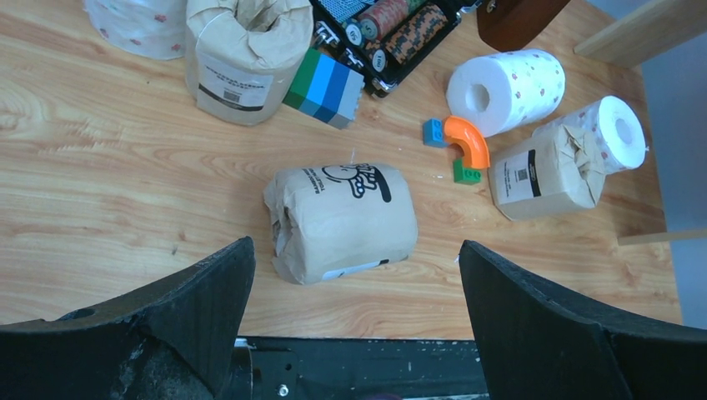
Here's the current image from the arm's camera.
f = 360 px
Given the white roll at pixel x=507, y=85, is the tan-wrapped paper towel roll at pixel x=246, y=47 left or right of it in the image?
left

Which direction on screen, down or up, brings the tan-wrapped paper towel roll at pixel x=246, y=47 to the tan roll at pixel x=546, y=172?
down

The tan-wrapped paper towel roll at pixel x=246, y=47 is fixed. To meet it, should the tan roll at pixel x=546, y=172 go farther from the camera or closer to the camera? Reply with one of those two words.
closer

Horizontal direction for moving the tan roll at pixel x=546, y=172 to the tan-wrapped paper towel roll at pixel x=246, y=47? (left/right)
left

